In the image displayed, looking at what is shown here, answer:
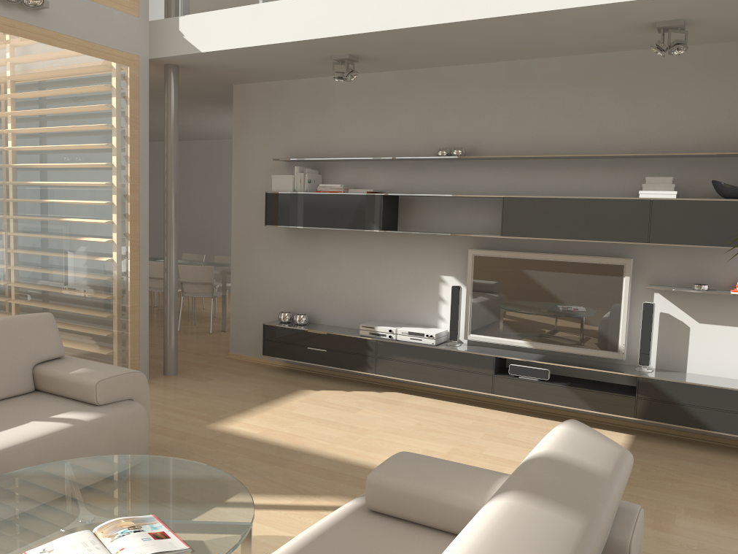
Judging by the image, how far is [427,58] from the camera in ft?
16.3

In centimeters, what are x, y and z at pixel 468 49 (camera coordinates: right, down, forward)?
(72, -165, 470)

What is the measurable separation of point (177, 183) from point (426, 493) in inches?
165

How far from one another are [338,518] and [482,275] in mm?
3133

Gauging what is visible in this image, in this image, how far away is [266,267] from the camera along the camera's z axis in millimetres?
6265

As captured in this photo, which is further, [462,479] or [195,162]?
[195,162]

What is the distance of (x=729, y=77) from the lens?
4291 millimetres

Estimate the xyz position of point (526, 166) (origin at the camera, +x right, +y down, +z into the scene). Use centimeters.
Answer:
(121, -85, 498)

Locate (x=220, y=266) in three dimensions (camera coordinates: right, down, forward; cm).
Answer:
(-192, -13, 836)

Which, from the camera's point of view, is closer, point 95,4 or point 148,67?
point 95,4

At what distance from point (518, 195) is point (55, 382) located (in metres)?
3.27

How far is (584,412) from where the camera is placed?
16.1 ft

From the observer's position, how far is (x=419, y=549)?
208 centimetres

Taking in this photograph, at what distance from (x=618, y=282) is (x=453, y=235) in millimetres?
1247

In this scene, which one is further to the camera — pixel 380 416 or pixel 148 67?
pixel 148 67

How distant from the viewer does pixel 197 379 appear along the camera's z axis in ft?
18.5

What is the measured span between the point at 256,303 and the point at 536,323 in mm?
2777

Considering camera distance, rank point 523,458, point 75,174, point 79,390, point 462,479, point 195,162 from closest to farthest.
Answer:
1. point 462,479
2. point 79,390
3. point 523,458
4. point 75,174
5. point 195,162

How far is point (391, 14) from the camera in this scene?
4244 millimetres

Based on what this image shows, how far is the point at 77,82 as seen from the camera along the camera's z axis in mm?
4771

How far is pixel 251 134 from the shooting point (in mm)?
6240

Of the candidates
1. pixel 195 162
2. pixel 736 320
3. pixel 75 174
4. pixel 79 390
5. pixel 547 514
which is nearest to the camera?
pixel 547 514

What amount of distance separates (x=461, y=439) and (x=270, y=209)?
270 cm
